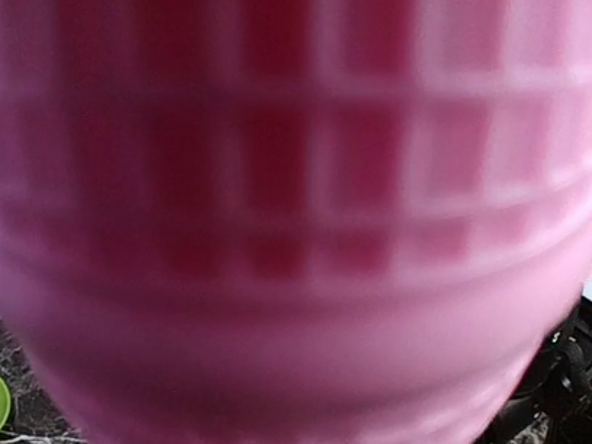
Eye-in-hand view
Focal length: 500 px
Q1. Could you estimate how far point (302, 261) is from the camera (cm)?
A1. 4.1 centimetres

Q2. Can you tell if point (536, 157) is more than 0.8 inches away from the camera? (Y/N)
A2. Y

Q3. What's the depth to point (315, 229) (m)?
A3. 0.040 metres

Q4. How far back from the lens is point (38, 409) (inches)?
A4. 19.5 inches

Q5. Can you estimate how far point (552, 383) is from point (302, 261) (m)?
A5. 0.307 metres

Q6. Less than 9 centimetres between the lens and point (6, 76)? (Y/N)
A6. Y

